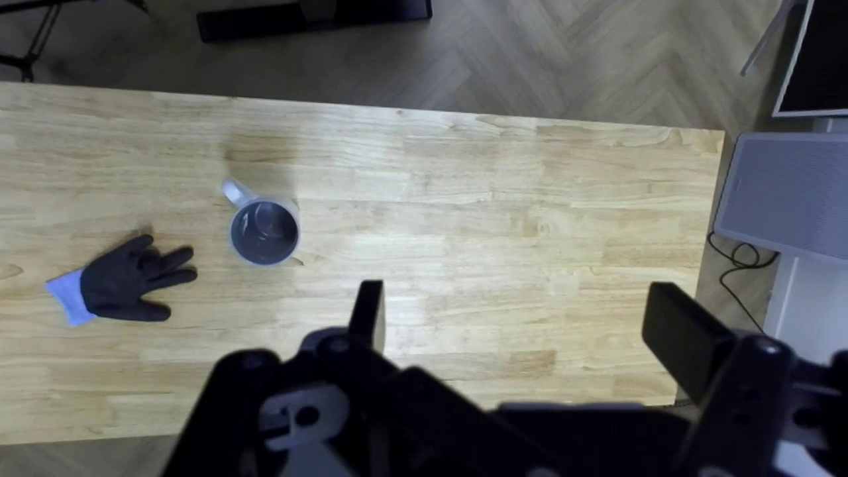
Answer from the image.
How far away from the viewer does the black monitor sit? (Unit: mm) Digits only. 1411
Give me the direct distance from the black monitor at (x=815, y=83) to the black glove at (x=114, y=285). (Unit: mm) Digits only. 1803
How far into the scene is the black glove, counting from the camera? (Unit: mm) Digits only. 671
